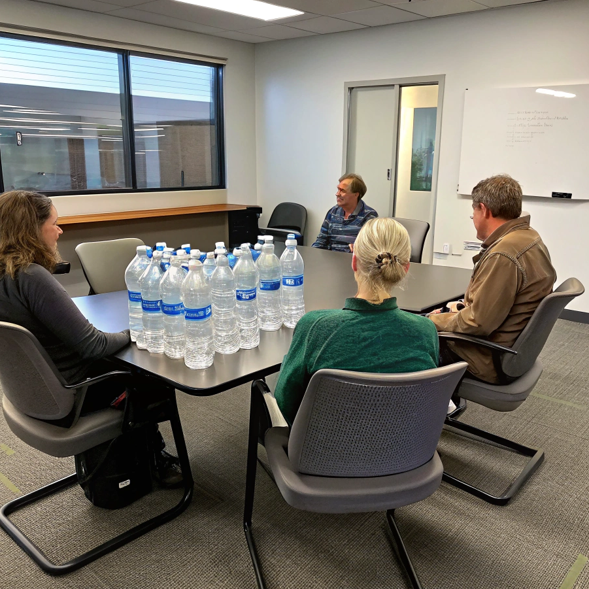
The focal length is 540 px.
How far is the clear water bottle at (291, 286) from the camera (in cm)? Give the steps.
Edge pixels: (290, 234), (293, 328)
Real size ≈ 37.6 cm
Apparent size = √((293 − 290)² + (328 − 234)²) = 94 px
Distance from the camera = focal length × real size / apparent size = 540 × 37.6 / 94 = 216.0 cm
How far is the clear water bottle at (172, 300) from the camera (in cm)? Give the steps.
Edge pixels: (172, 256), (172, 358)
Real size ≈ 33.6 cm
Apparent size = 358 − 256 = 102 px
Distance from the camera = focal length × real size / apparent size = 540 × 33.6 / 102 = 177.9 cm
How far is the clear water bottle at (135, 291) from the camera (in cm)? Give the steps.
Edge pixels: (143, 245), (137, 347)
Real size ≈ 38.3 cm
Apparent size = √((143 − 137)² + (347 − 245)²) = 102 px
Distance from the camera = focal length × real size / apparent size = 540 × 38.3 / 102 = 202.8 cm
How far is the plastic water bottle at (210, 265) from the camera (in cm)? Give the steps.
Edge pixels: (213, 253), (205, 275)
Real size ≈ 8.9 cm
Apparent size = √((213 − 205)² + (275 − 253)²) = 23 px
Distance from the camera = focal length × real size / apparent size = 540 × 8.9 / 23 = 209.0 cm
